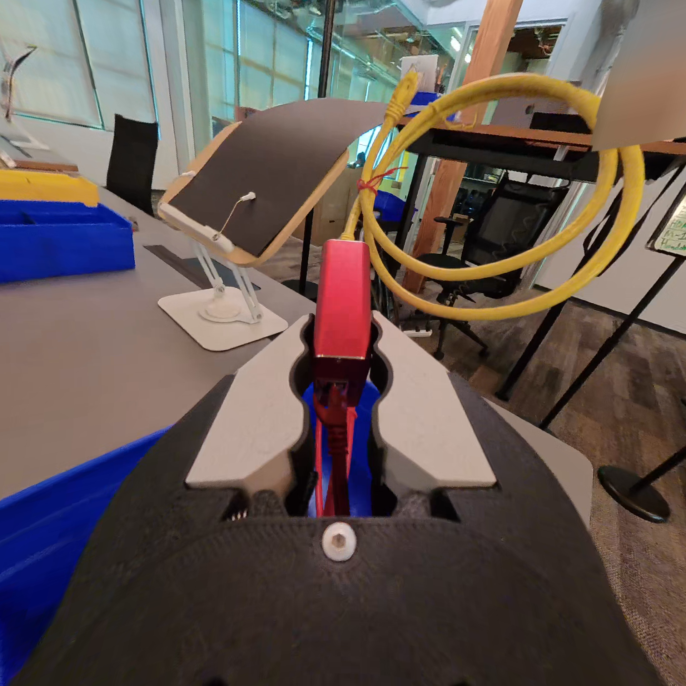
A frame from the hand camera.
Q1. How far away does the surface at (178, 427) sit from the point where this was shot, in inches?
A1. about 2.9in

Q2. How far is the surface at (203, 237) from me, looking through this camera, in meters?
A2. about 0.415m

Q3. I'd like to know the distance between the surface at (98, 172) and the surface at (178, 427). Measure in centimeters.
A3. about 589.5cm

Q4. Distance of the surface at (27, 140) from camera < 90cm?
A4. no

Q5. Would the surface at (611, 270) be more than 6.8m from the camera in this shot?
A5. no

